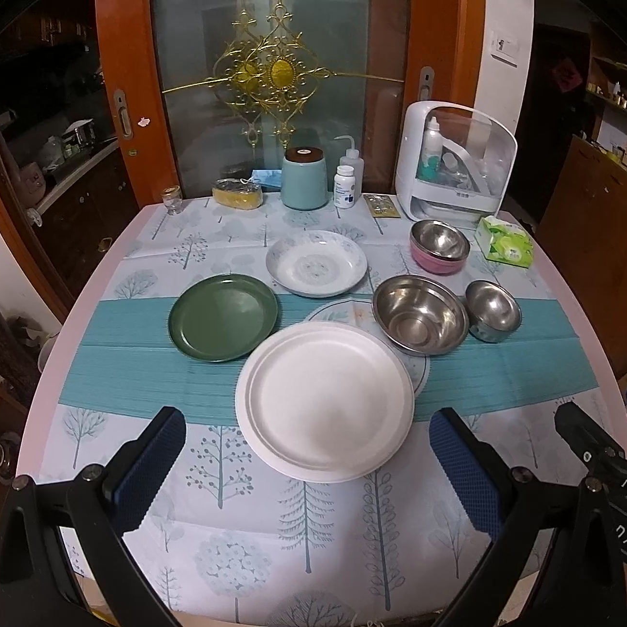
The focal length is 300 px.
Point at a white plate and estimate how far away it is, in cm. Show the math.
Pixel: (323, 401)
Edges: (235, 393), (413, 411)
Apparent size = √((413 - 235)² + (411 - 393)²) = 179 px
True size ≈ 22.7 cm
Depth = focal length × true size / apparent size = 300 × 22.7 / 179 = 38.0 cm
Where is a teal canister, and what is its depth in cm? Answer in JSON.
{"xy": [305, 170], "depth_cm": 59.0}
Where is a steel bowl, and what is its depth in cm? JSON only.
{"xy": [495, 314], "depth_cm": 42.5}
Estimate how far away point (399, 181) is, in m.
0.635
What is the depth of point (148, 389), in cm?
38.4
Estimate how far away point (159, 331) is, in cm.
44.8
